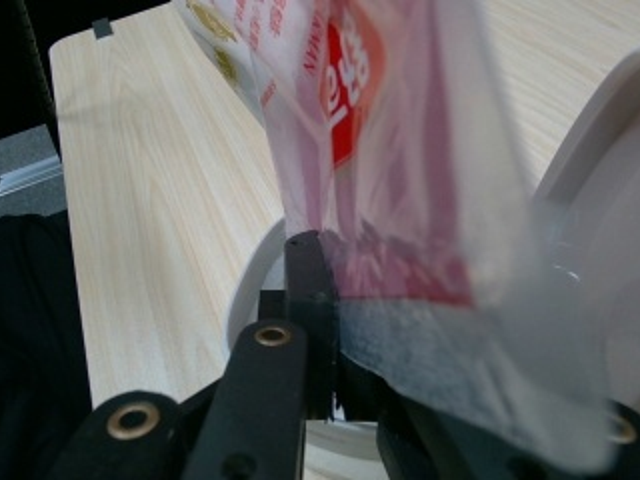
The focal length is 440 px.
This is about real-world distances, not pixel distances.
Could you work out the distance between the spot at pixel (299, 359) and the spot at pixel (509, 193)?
Approx. 1.7 inches

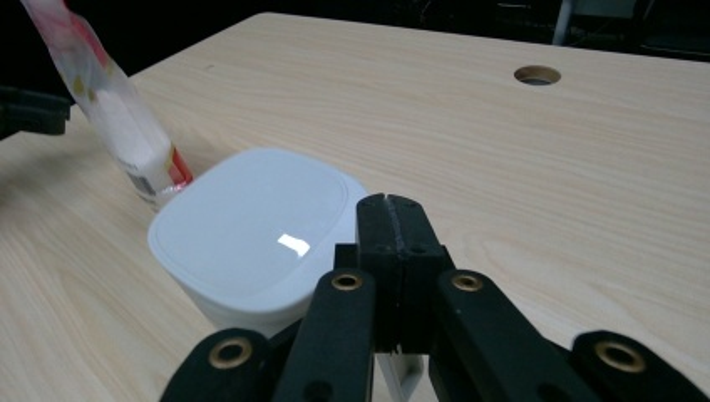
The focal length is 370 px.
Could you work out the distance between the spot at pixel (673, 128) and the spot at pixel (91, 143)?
Approx. 24.2 inches

